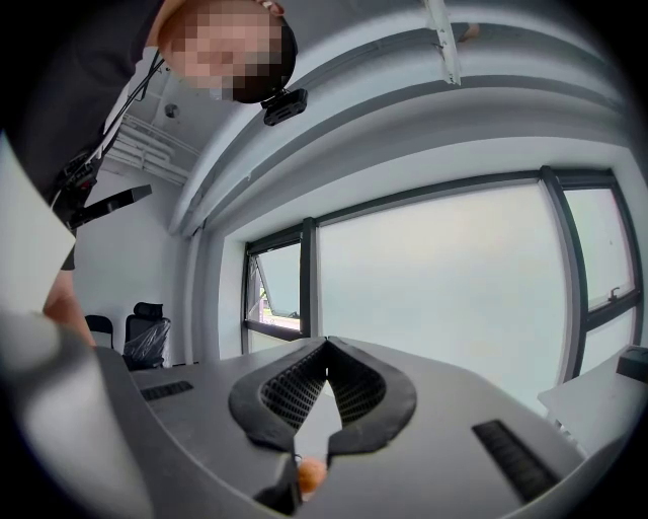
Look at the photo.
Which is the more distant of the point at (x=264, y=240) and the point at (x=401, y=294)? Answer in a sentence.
Comparing the point at (x=264, y=240) with the point at (x=401, y=294), the object at greater depth is the point at (x=264, y=240).
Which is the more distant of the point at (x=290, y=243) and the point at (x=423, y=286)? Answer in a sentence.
Comparing the point at (x=290, y=243) with the point at (x=423, y=286), the object at greater depth is the point at (x=290, y=243).
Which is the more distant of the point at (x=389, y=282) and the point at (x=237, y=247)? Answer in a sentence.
Comparing the point at (x=389, y=282) with the point at (x=237, y=247), the object at greater depth is the point at (x=237, y=247).
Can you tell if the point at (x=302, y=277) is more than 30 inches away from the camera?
yes
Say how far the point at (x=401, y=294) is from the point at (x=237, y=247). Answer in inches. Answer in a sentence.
The point at (x=401, y=294) and the point at (x=237, y=247) are 62.2 inches apart.
